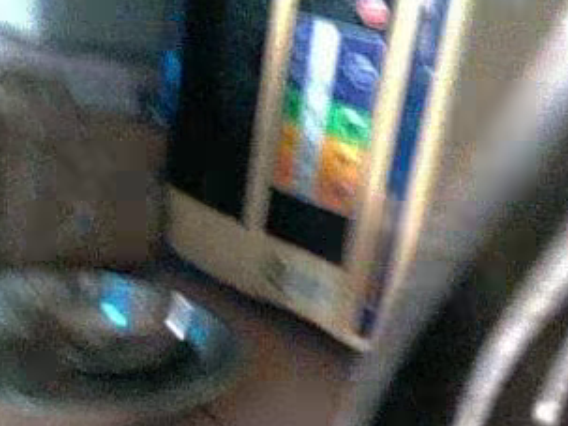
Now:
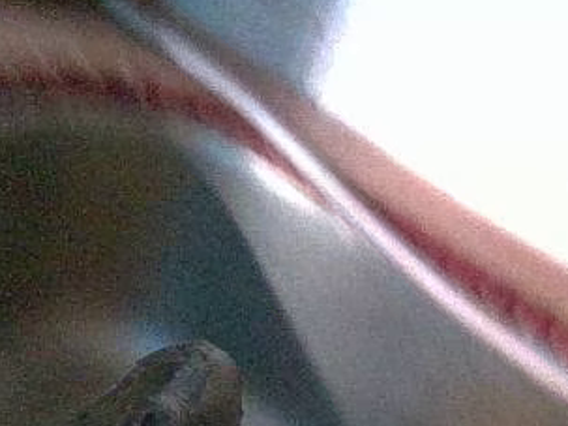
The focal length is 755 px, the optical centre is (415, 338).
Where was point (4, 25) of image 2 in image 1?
hidden
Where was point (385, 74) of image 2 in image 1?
out of view
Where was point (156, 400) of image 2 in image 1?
on the gripper
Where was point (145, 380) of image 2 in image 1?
on the gripper
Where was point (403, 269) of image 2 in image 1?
out of view
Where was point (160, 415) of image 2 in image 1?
on the gripper
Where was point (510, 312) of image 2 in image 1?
out of view
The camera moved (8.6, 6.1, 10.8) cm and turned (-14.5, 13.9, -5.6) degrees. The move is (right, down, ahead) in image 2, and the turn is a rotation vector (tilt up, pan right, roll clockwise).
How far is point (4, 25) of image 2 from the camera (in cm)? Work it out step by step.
Same point in image 1: hidden, so can't triangulate
Depth ≈ 34.3 cm
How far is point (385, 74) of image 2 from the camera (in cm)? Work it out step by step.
Same point in image 1: out of view, so can't triangulate
Depth ≈ 42.4 cm
